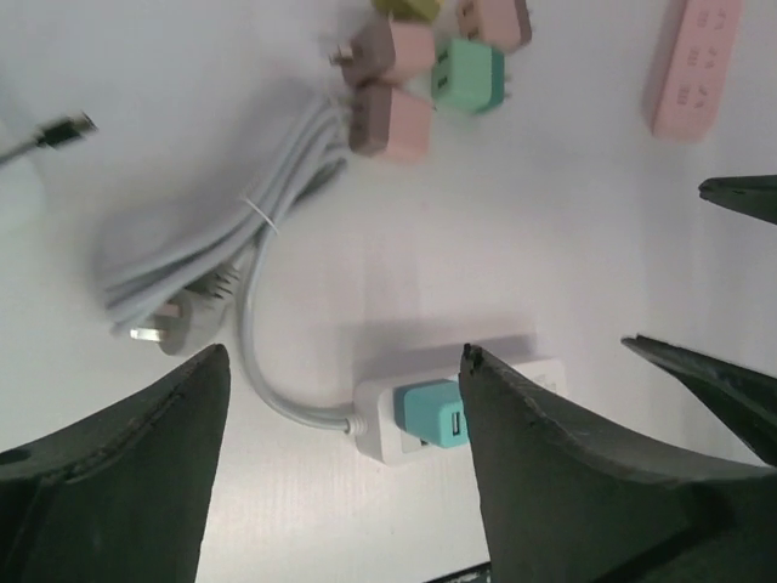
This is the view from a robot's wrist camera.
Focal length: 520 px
Q: To make more packing room between the gripper and the teal plug near <430, 414>, which direction should the teal plug near <430, 414> be pushed, as seen from the camera, right or left?
A: right
Q: Sideways bump of the teal plug near <430, 414> with the gripper: trailing edge is left or right, camera view?
A: left
Q: Would a line sliding down from the top of the photo reach the teal plug near <430, 414> before the loose adapters near <395, 122>?
A: no
